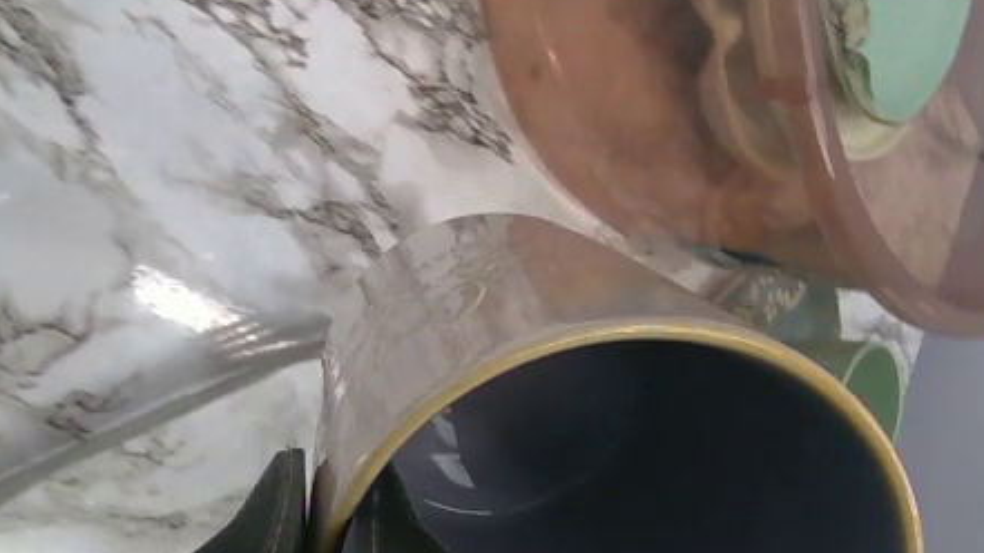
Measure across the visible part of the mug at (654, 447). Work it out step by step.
Physical size ≈ 7.4 cm
Endpoints: (313, 500), (871, 414)
Apparent size = √((871 - 313)² + (500 - 414)²) = 565 px
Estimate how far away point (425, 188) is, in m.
0.38
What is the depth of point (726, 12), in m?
0.42
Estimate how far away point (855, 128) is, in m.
0.49
